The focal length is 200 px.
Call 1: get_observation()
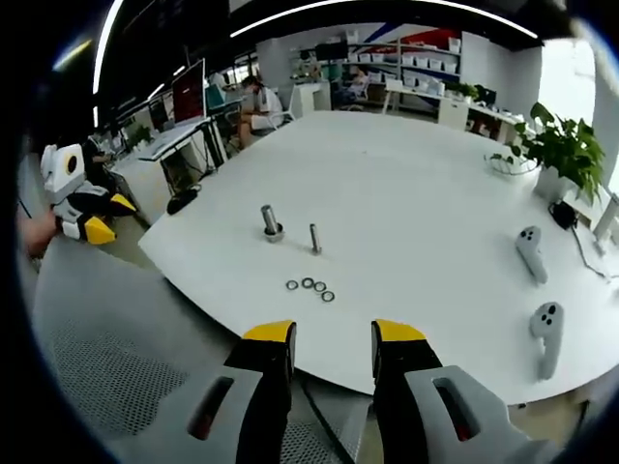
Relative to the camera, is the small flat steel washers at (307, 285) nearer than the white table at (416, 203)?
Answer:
Yes
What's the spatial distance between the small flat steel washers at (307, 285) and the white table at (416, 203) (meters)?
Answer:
0.287
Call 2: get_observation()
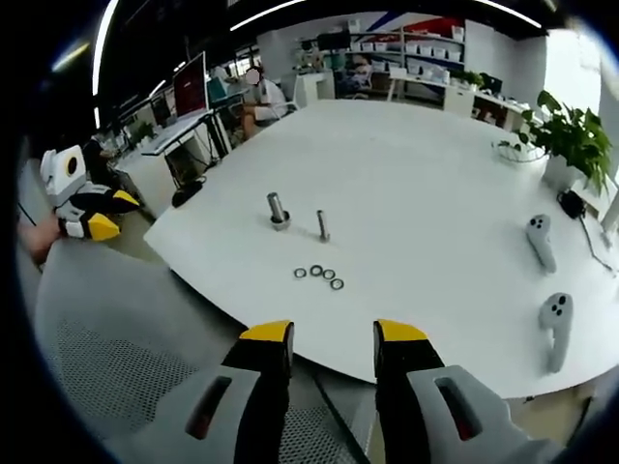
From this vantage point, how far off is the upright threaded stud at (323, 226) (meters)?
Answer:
0.310
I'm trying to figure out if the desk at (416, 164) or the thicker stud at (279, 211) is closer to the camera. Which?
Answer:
thicker stud
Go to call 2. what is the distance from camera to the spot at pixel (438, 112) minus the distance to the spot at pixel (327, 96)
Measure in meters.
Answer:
-2.723
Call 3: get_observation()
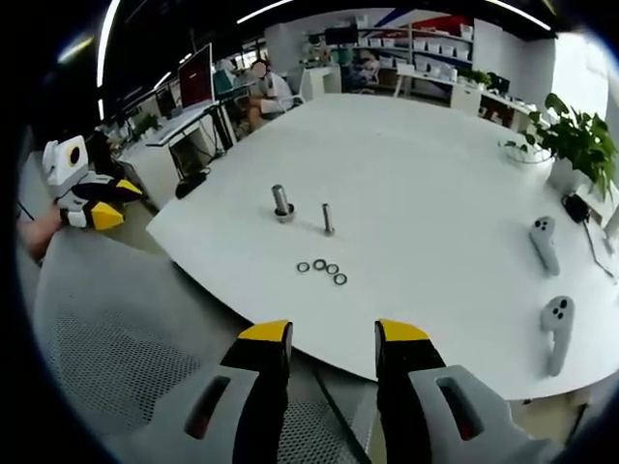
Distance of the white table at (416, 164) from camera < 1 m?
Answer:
Yes
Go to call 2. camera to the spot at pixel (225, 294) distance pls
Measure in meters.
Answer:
0.284
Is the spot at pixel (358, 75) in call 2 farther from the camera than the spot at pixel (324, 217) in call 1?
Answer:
Yes
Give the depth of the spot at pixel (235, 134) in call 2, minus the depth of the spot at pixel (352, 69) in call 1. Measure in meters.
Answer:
-1.303
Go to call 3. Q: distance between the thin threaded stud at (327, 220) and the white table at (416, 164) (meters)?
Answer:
0.291
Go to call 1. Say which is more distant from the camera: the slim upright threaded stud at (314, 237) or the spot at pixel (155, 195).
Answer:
spot at pixel (155, 195)
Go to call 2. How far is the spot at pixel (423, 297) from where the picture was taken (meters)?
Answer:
0.245
